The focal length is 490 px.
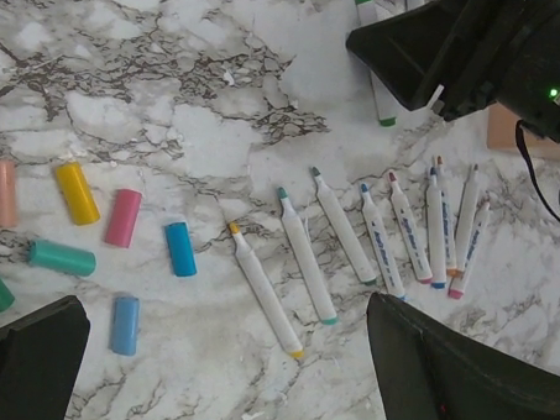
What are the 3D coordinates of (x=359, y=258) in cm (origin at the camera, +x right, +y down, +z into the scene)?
(6.0, 3.8, 37.3)

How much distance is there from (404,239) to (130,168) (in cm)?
25.2

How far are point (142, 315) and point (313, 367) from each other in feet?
0.496

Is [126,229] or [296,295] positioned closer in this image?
[126,229]

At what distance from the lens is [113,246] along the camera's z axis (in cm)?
25.4

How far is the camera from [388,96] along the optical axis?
39.8cm

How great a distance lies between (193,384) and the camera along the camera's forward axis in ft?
0.955

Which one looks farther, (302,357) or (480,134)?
(480,134)

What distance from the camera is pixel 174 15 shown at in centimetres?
27.3

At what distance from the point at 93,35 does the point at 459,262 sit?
0.376 meters

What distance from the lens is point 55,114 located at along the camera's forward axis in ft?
0.762

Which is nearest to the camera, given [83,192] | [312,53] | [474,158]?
[83,192]

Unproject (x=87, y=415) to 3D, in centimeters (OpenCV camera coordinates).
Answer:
(-10.4, 11.1, 24.7)

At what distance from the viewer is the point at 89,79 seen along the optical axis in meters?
0.243

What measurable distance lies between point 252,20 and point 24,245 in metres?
0.190

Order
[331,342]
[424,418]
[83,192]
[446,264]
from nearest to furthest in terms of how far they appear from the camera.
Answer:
[424,418]
[83,192]
[331,342]
[446,264]

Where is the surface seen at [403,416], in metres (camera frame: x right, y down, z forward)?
(0.030, 0.051, 0.117)

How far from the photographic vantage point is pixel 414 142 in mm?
427

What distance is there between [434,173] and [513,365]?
14.36 inches

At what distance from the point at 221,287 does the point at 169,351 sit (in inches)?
2.00

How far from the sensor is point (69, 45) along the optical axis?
236mm

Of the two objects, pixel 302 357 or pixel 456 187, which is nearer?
pixel 302 357

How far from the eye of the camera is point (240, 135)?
1.004ft
